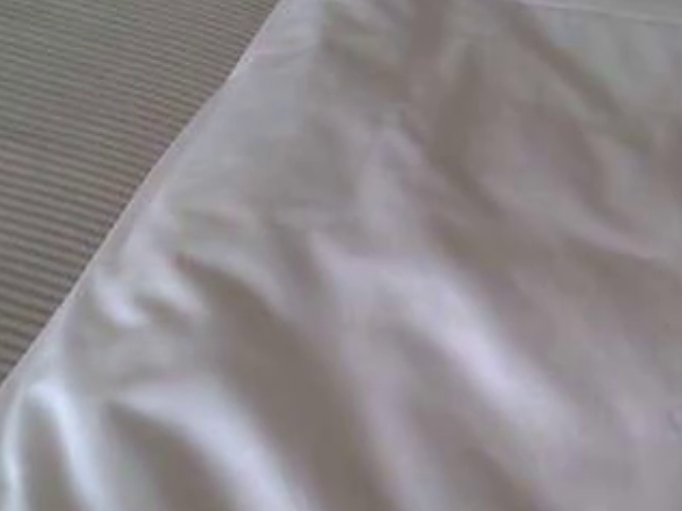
- Find which of the spot at (76, 460) and the bed at pixel (652, 210) lies farther from the camera.
- the bed at pixel (652, 210)
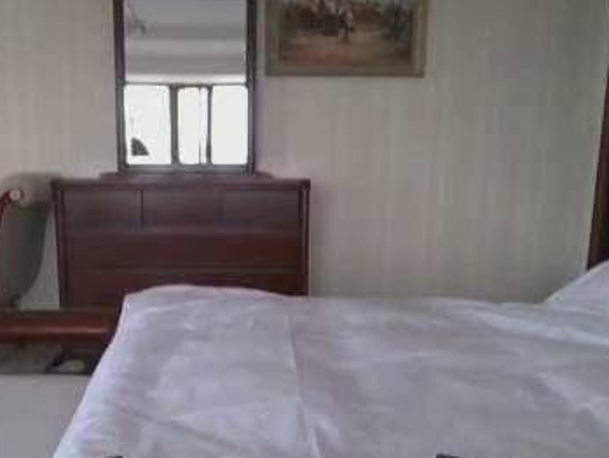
- Find which of the spot at (552, 432) and the spot at (262, 67) lies farther from the camera.
- the spot at (262, 67)
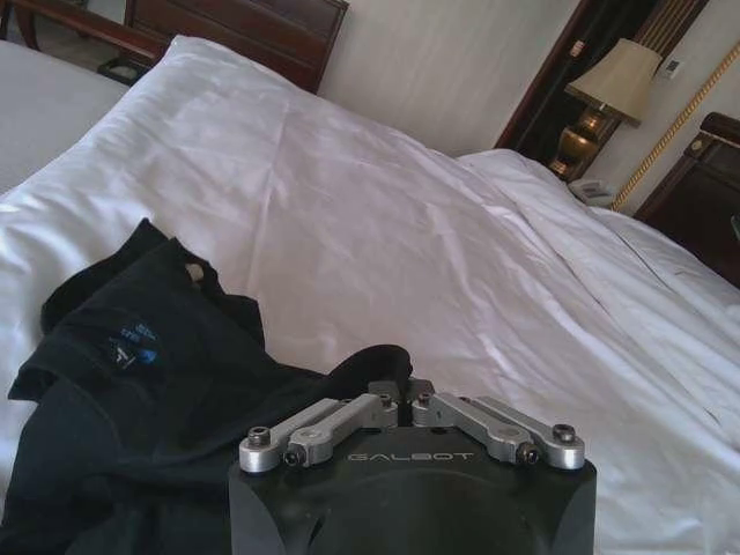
- Find which of the spot at (468, 71) and the spot at (685, 229) lies farther from the camera.
- the spot at (468, 71)
